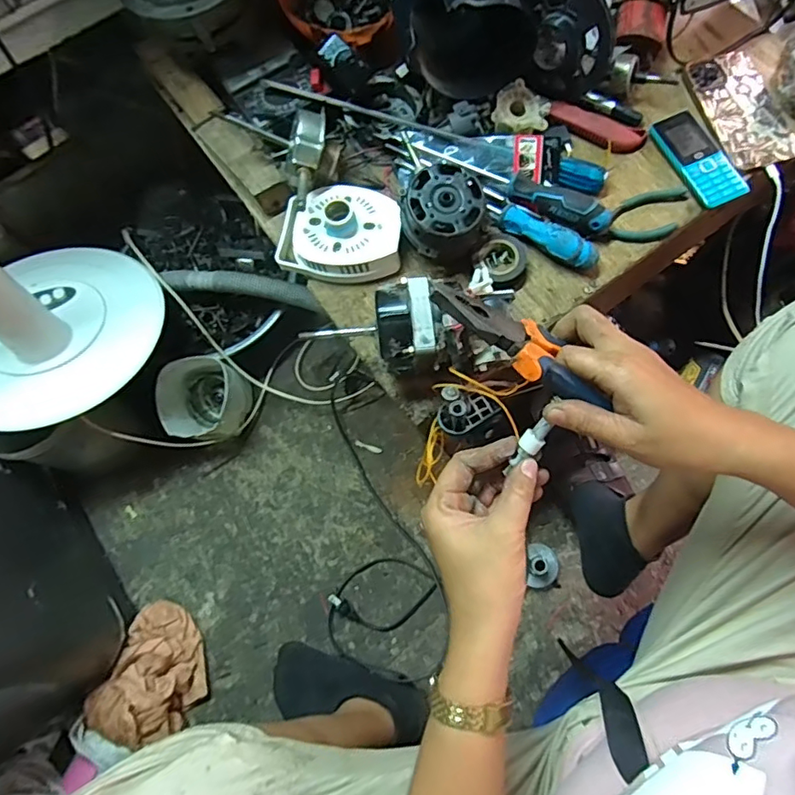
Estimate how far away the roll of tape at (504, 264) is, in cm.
56.6
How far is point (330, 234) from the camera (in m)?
0.552
